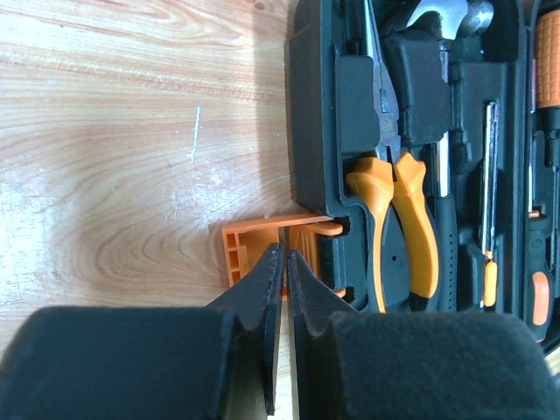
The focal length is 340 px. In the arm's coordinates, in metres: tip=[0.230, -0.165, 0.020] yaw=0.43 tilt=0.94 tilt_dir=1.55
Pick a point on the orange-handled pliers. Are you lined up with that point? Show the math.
Orange-handled pliers: pixel (388, 178)
Where the gripper would land, going straight down: (269, 250)
Gap right in the image ≈ 0.044 m
Gap up in the image ≈ 0.035 m
Image right, in the arm's axes = (cos(yaw), sin(yaw)) = (cos(0.43), sin(0.43)) = (0.909, 0.417)
Image up, in the arm's axes = (-sin(yaw), cos(yaw)) = (-0.417, 0.909)
Move = gap right × image right + gap up × image up = 0.044 × (0.909, 0.417) + 0.035 × (-0.417, 0.909) = (0.025, 0.050) m
Target = tip + move = (0.230, -0.165) + (0.025, 0.050) = (0.255, -0.115) m
Distance to move = √(0.025² + 0.050²) = 0.056 m
Lined up (within 0.02 m)? 0.056 ≥ 0.02, so no
